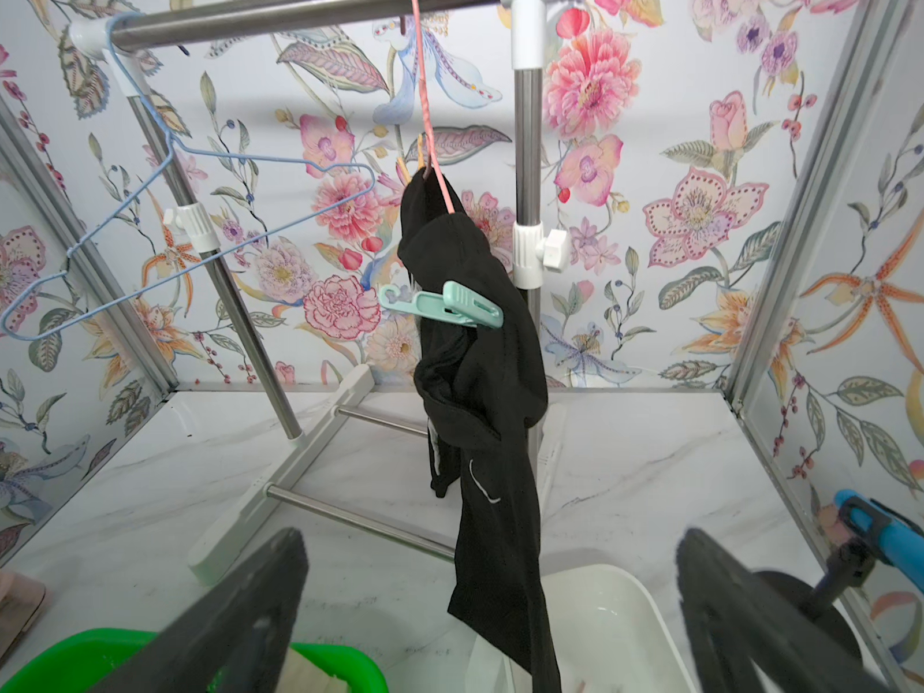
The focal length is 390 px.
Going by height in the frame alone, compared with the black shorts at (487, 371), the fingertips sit lower.
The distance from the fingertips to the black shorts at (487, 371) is 12.5 centimetres.
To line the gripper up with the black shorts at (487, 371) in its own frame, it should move 0.2 centimetres to the left and 2.7 centimetres down.
